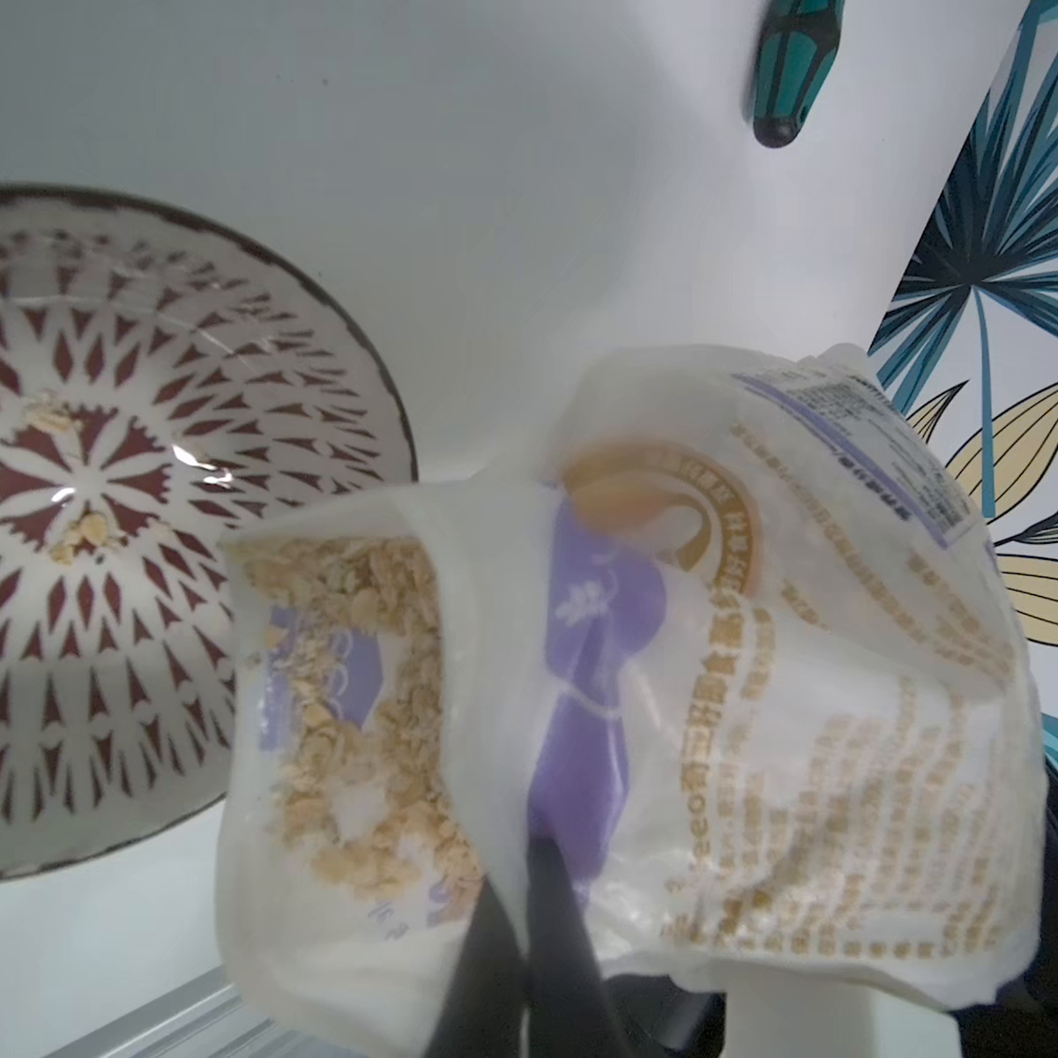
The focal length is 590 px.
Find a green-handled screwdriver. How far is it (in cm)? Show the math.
Pixel: (790, 82)
Edges: (755, 65), (825, 76)
Apparent size = sqrt((825 - 755)^2 + (76 - 65)^2) = 71 px
Physical size: about 2.9 cm
Depth = focal length * physical size / apparent size = 590 * 2.9 / 71 = 24.1 cm
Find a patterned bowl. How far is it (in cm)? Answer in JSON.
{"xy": [3, 387], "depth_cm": 11.2}
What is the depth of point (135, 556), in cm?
14.3
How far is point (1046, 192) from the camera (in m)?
0.505
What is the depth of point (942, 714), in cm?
9.2
